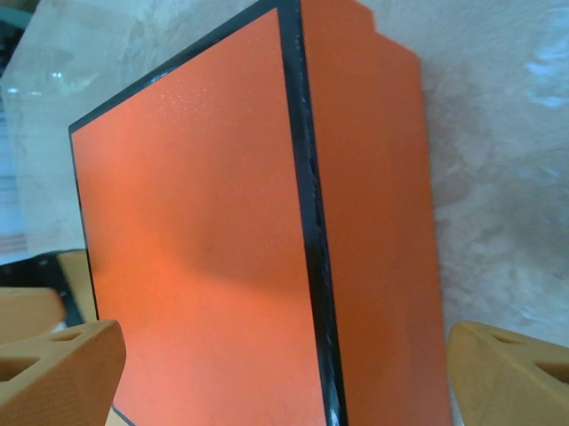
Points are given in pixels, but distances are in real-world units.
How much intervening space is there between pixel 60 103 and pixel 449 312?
0.436 m

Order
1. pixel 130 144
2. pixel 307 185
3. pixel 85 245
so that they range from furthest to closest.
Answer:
pixel 85 245 → pixel 130 144 → pixel 307 185

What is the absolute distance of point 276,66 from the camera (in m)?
0.078

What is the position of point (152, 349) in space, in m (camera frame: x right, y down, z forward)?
(-0.051, 0.055, 0.138)

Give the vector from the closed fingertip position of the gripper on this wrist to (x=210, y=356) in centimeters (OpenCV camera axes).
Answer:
(-2.4, 1.2, 1.7)

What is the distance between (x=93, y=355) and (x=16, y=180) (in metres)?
0.665

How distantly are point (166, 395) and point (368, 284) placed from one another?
0.097m

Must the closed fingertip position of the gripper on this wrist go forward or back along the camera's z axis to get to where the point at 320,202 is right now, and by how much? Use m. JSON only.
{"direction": "back", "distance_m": 0.017}

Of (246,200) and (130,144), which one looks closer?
(246,200)

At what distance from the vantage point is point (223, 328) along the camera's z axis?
10.4cm

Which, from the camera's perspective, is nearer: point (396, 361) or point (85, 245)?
point (396, 361)

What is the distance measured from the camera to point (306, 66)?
7.4 centimetres

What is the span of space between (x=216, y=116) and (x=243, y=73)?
0.047 feet

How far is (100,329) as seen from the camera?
0.085 meters

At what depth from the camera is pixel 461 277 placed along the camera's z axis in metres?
0.123

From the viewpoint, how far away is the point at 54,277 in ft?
0.780

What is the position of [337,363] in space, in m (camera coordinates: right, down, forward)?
(0.012, 0.035, 0.079)

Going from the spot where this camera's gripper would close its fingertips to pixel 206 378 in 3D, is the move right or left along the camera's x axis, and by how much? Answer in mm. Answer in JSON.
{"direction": "left", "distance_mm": 25}

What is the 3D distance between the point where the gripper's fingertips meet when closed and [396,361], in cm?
3.3

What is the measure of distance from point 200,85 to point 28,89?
51.5cm

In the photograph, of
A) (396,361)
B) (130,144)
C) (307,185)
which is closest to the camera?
(307,185)

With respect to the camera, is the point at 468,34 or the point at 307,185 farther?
the point at 468,34

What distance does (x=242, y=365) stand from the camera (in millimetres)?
100

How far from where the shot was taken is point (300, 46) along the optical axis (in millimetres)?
74

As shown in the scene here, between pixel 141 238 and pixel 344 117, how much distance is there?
0.290 feet

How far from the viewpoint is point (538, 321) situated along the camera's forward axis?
10.9 cm

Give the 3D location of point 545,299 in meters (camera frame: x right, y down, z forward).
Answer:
(0.081, 0.027, 0.107)
